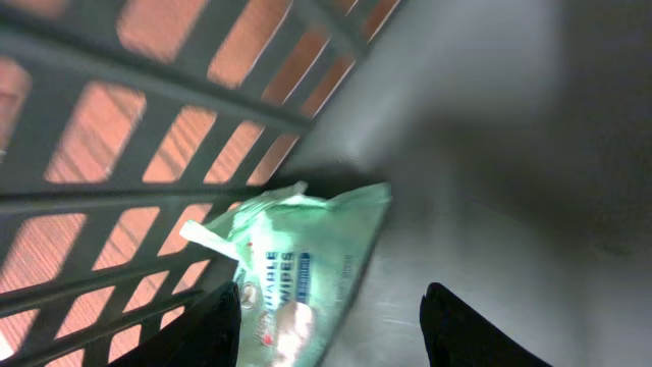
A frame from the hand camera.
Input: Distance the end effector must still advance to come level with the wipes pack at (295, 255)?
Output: 2.6 cm
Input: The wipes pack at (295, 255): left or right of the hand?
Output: left
